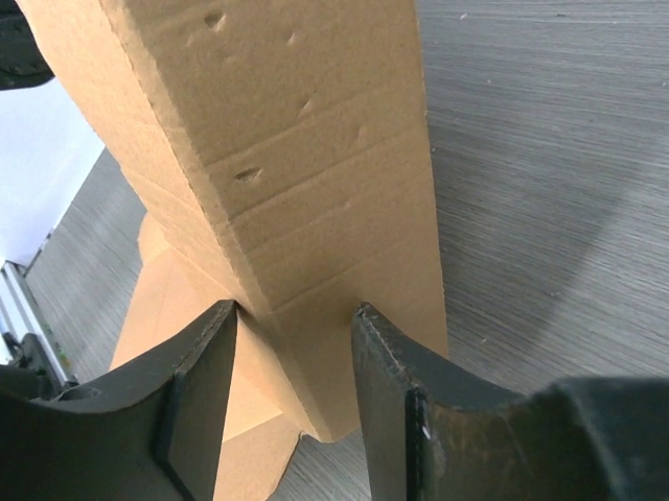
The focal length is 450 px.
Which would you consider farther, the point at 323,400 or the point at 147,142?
the point at 323,400

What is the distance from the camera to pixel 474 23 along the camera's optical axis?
1.209 ft

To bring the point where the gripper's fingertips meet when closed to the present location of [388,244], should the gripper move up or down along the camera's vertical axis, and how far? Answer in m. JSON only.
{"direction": "up", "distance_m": 0.022}

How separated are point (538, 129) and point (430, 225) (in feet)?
0.66

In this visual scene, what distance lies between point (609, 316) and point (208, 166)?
23.5 cm

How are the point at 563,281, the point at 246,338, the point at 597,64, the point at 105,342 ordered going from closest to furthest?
the point at 246,338 < the point at 563,281 < the point at 597,64 < the point at 105,342

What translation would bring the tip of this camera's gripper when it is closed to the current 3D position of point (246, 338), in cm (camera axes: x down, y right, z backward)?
(1.2, -1.8, -1.5)

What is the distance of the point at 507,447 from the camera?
47 mm

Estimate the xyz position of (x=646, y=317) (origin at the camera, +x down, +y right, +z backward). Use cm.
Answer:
(3.5, 15.9, -24.1)

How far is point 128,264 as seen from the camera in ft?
1.67

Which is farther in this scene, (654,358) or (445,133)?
(445,133)

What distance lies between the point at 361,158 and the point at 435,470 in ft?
0.28

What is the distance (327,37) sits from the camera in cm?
10.5

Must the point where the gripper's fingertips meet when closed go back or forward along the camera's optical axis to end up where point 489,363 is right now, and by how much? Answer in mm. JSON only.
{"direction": "forward", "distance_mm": 123}

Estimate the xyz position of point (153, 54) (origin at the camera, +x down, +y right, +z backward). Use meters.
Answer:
(-0.039, -0.036, -0.087)

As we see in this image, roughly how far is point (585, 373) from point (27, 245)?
0.81 meters

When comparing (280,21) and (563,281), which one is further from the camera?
(563,281)

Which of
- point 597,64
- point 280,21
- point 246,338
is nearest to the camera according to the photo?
point 280,21

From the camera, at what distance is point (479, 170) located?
1.050 feet

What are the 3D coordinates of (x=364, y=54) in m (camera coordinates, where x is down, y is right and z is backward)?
(-0.048, 0.007, -0.112)

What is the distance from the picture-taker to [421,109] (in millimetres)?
128

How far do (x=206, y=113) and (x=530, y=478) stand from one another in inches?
3.49

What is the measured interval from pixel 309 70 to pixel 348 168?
0.03 metres

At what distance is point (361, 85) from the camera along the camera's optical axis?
0.378ft

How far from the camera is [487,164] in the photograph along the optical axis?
12.55 inches

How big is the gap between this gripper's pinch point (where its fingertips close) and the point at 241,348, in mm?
40

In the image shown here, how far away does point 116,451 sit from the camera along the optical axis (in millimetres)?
54
